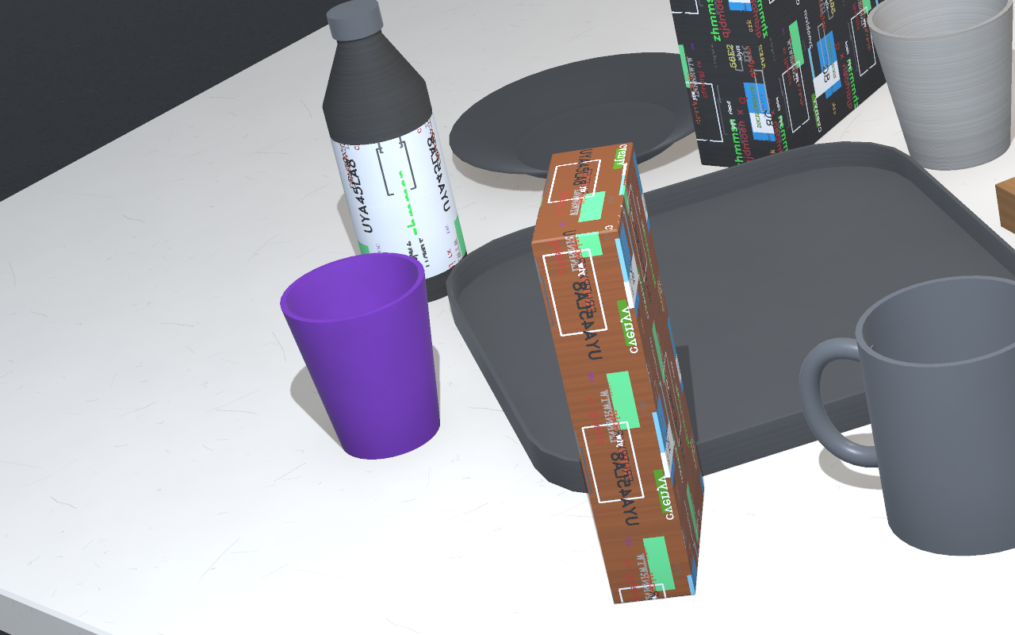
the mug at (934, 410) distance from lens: 3.7 ft
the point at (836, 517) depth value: 4.0 ft
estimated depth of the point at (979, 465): 3.8 ft
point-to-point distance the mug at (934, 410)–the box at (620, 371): 0.5 ft
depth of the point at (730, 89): 5.2 ft
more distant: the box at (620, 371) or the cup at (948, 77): The cup
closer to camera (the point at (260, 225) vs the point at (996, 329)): The point at (996, 329)
